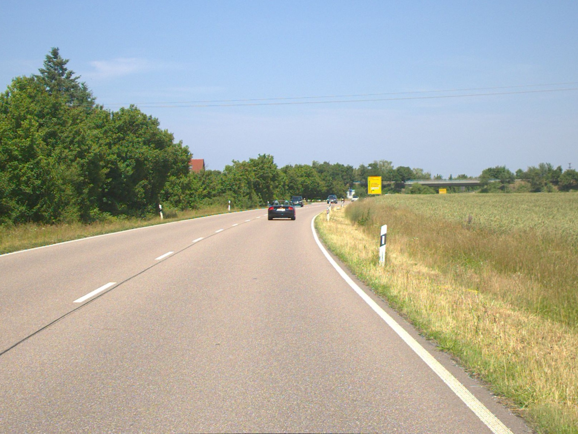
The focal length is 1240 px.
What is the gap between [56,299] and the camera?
17.9m

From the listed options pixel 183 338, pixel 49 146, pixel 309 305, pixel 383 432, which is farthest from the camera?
pixel 49 146

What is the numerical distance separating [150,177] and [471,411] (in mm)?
70526

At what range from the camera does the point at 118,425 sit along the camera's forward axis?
8.22 metres

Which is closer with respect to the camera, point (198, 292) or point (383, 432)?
point (383, 432)

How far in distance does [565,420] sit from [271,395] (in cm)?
235

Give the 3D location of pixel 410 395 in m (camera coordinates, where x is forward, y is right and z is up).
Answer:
(9.60, 0.94, -1.37)

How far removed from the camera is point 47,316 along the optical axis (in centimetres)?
1535

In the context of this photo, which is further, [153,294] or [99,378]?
[153,294]

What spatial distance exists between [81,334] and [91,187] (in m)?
53.2

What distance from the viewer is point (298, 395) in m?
9.48

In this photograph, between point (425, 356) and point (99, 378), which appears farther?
point (425, 356)

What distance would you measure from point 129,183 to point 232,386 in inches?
2598

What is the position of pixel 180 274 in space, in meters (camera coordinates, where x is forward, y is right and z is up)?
(23.65, -2.07, -1.09)

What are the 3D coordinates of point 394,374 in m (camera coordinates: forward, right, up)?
(10.63, 0.91, -1.34)

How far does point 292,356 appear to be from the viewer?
11.8 m

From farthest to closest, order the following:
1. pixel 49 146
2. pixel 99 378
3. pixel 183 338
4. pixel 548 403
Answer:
pixel 49 146
pixel 183 338
pixel 99 378
pixel 548 403

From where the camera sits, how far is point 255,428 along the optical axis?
8175 millimetres

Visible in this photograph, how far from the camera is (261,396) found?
30.9 feet

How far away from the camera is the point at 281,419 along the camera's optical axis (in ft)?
28.1

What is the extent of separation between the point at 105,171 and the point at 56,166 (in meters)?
10.5

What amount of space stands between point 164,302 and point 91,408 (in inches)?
343

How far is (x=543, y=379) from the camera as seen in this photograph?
965 centimetres
